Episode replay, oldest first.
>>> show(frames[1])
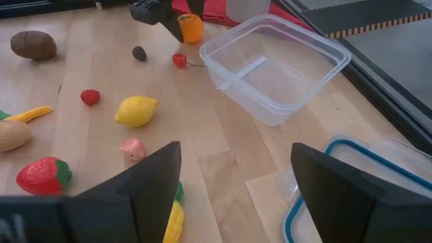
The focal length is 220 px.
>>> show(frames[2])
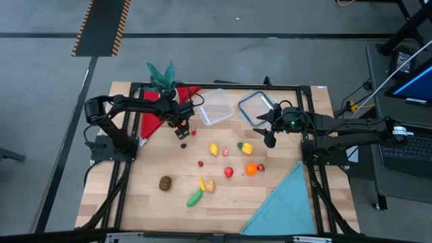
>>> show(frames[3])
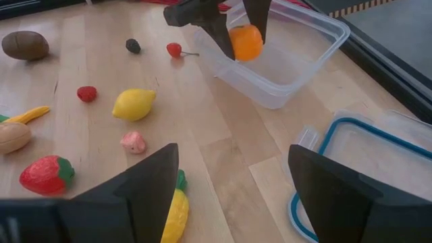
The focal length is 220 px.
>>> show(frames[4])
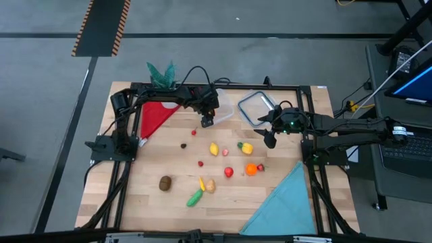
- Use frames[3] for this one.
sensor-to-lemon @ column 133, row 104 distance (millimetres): 293
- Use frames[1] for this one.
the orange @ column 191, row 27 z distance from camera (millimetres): 422
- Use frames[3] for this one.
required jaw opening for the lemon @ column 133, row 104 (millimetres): 46
